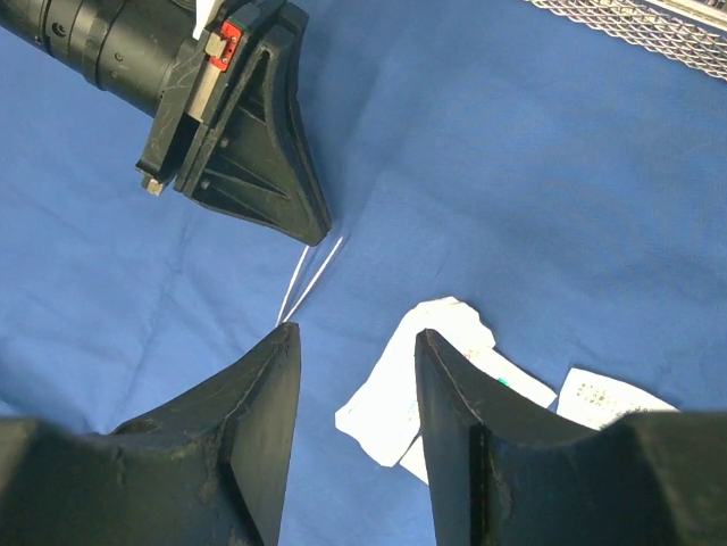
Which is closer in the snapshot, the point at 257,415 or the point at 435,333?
the point at 257,415

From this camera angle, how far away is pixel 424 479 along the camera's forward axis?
11.71 inches

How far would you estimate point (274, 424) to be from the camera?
10.5cm

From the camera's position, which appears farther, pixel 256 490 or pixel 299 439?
pixel 299 439

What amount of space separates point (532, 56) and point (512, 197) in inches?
2.98

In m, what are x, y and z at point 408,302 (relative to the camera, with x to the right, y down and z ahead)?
(0.027, 0.018, 0.296)

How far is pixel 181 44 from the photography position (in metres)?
0.20

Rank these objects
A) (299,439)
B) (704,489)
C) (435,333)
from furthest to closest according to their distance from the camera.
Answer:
(299,439), (435,333), (704,489)

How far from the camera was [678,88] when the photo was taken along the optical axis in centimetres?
24.2

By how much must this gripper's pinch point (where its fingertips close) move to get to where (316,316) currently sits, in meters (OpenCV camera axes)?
(-0.028, 0.008, 0.168)

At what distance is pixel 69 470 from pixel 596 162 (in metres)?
0.27

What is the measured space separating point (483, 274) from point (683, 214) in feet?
0.34

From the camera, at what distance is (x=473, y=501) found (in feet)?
0.22

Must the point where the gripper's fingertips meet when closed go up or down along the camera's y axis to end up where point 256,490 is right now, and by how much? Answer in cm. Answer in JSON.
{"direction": "down", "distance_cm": 1.9}

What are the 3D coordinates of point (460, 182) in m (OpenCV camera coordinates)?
(0.055, -0.051, 0.281)

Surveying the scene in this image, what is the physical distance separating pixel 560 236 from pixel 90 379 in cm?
36.1

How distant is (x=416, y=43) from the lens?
0.28 m

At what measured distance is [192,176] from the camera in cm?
24.8

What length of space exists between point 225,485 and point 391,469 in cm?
25.8

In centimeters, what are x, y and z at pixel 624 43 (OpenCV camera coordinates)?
(13.3, -11.7, 24.9)

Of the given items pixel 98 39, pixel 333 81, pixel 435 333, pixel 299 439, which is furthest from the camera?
pixel 299 439

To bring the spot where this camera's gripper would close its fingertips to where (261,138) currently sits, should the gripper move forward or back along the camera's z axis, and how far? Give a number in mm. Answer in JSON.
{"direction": "forward", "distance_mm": 97}

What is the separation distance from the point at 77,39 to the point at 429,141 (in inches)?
7.08

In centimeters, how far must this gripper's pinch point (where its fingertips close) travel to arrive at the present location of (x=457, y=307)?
14.5

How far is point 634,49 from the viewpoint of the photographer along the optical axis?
24.8 cm

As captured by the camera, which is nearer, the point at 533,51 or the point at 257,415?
the point at 257,415

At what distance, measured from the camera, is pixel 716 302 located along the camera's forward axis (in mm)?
242
